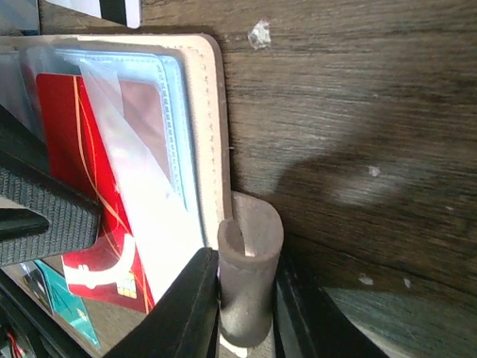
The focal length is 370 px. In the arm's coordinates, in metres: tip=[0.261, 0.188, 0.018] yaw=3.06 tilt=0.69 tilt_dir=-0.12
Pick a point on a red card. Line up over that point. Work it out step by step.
Red card: at (104, 272)
Where the gripper would land: (245, 269)
Offset right in the picture ≈ -0.064 m
Offset up in the picture ≈ -0.036 m
Picture right, in the arm's axes = (cos(yaw), sin(yaw)) = (cos(3.06), sin(3.06)) = (-0.997, 0.082)
Picture up, in the arm's axes = (-sin(yaw), cos(yaw)) = (-0.082, -0.997)
Move = offset right × picture right + offset up × picture up = -0.064 × (-0.997, 0.082) + (-0.036) × (-0.082, -0.997) = (0.067, 0.031) m
Target = tip + move = (0.261, 0.188) + (0.067, 0.031) = (0.328, 0.219) m
Length of the move = √(0.067² + 0.031²) = 0.074 m
Lined up to begin with (within 0.02 m)? 0.074 ≥ 0.02, so no
